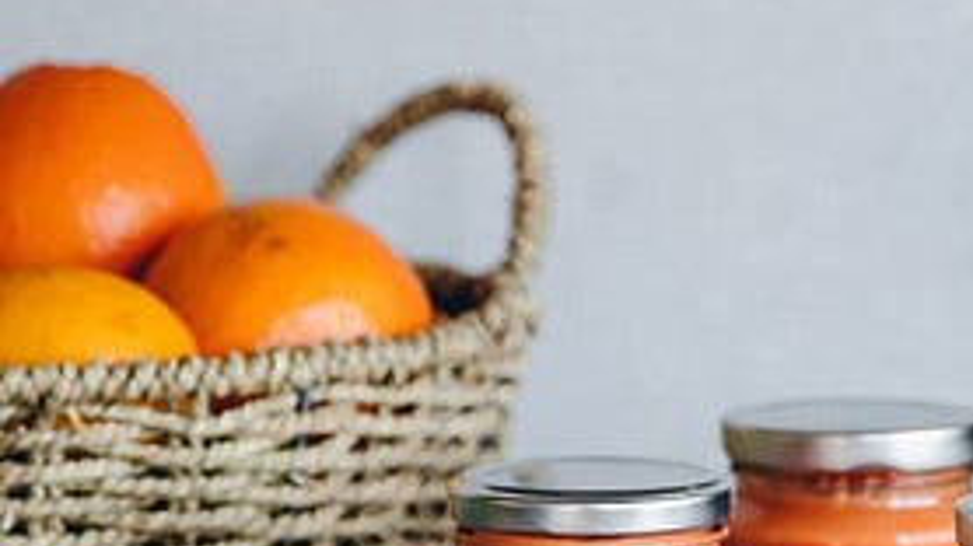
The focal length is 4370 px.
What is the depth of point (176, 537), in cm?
109.2
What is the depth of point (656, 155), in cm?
128.9
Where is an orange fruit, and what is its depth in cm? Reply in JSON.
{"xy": [285, 278], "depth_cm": 110.4}
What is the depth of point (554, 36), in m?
1.286
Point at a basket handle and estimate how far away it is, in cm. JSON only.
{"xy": [516, 145], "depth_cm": 119.0}
